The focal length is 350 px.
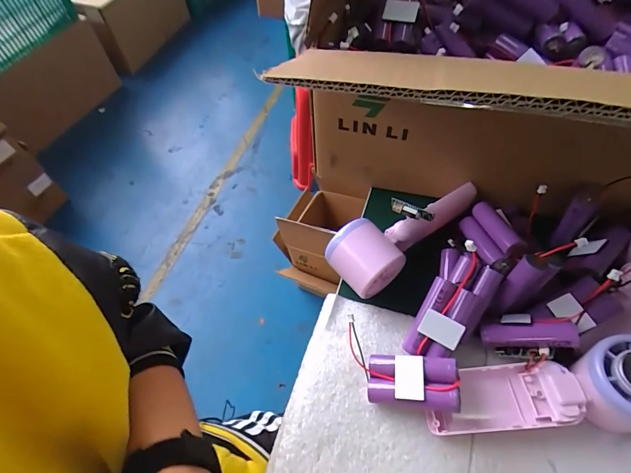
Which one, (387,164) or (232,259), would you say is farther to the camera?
(232,259)

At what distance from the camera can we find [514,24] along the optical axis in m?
0.353

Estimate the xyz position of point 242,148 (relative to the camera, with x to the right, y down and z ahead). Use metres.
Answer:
(-0.313, -0.378, 1.503)

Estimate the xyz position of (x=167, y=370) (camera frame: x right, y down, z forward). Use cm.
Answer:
(-12.6, 11.5, 29.9)

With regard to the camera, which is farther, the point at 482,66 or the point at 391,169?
the point at 391,169

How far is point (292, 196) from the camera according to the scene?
141.3cm

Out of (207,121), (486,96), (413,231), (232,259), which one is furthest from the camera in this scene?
(207,121)

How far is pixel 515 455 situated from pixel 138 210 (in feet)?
4.619

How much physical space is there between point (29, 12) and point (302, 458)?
1806 millimetres

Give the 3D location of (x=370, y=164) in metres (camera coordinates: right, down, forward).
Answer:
(0.058, -0.077, 0.374)

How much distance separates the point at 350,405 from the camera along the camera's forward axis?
276 mm

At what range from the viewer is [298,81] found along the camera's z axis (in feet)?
0.668

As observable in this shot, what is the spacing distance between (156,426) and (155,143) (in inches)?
60.94

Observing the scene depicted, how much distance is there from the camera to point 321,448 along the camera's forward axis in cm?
26.0

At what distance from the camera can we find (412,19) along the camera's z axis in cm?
33.1

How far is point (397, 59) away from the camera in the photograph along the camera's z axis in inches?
10.38

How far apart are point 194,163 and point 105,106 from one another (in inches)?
24.45

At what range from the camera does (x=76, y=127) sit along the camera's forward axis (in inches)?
61.38

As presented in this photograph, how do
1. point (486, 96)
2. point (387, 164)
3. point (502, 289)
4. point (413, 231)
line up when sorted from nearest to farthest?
point (486, 96), point (502, 289), point (413, 231), point (387, 164)

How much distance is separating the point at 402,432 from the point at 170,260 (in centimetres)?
107.3

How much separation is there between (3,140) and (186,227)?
58.7 centimetres

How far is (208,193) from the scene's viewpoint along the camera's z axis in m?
1.333

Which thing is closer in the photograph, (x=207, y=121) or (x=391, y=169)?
(x=391, y=169)
